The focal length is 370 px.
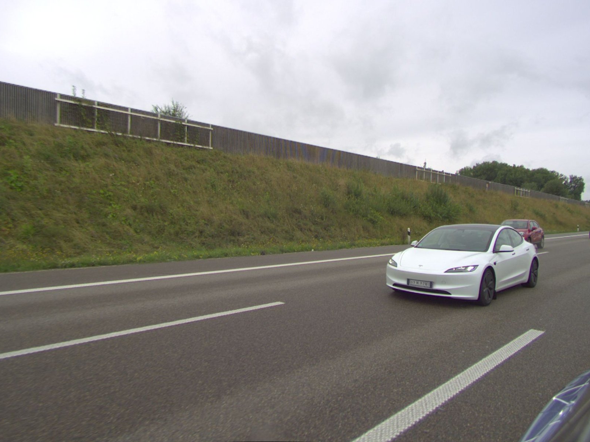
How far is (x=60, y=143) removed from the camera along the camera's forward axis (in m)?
18.5

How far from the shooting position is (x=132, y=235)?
15.6m

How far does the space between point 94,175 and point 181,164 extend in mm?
5967

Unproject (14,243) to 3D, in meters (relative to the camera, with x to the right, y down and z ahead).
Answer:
(-9.99, 0.78, 12.41)

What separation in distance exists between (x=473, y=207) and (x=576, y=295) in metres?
41.4

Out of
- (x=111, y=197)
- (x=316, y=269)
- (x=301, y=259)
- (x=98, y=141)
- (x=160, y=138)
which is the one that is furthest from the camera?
(x=160, y=138)

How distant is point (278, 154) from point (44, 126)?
18.5m

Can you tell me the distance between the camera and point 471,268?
6.65 meters

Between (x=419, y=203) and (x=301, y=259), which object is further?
(x=419, y=203)

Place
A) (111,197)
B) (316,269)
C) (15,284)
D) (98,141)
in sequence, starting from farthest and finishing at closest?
(98,141), (111,197), (316,269), (15,284)

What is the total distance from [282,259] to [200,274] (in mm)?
4268

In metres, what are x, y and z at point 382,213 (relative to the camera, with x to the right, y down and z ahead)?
(6.79, -0.58, 29.03)

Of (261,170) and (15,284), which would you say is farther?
(261,170)

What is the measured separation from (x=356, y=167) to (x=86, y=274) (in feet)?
114

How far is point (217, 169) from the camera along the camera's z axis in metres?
24.3

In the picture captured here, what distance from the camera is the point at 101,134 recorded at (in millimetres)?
20701

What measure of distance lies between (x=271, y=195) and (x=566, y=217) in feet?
242

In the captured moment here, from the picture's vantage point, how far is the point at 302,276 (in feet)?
31.2

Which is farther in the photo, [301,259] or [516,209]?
[516,209]

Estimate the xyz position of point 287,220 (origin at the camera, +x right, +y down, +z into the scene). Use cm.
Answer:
(-47, -5, 2269)

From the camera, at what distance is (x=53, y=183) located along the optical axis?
52.0 feet

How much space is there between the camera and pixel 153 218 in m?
16.9

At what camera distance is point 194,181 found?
21763 mm
